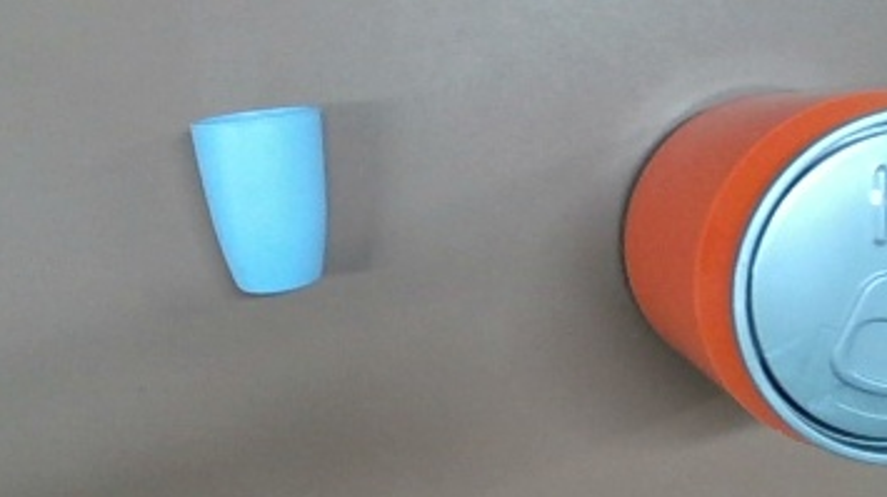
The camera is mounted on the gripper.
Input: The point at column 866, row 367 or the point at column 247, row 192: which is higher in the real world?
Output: The point at column 866, row 367
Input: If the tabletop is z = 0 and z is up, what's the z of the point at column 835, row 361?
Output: ~19.6 cm
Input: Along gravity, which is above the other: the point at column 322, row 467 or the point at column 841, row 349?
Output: The point at column 841, row 349
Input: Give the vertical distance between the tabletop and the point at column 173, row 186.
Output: ~0.0 cm
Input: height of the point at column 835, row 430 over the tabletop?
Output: ~19.6 cm
